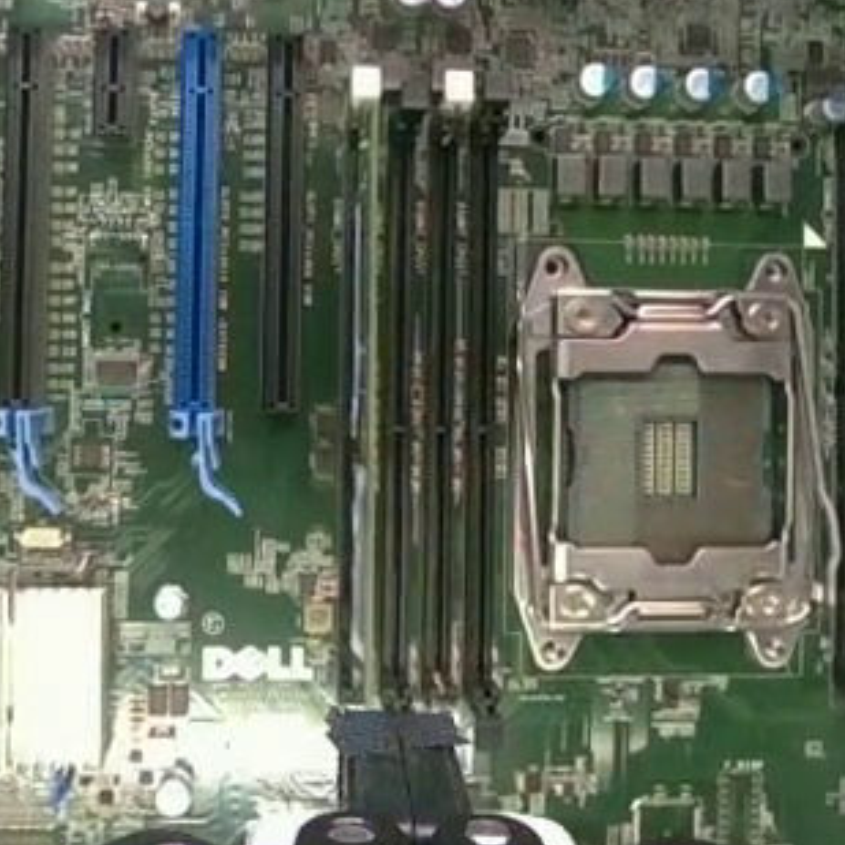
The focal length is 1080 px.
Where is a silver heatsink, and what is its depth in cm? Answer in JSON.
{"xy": [9, 676], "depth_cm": 24.8}
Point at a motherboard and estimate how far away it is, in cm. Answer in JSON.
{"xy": [293, 583], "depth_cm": 26.0}
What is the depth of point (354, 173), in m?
0.264
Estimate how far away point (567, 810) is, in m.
0.263
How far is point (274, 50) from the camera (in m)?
0.255
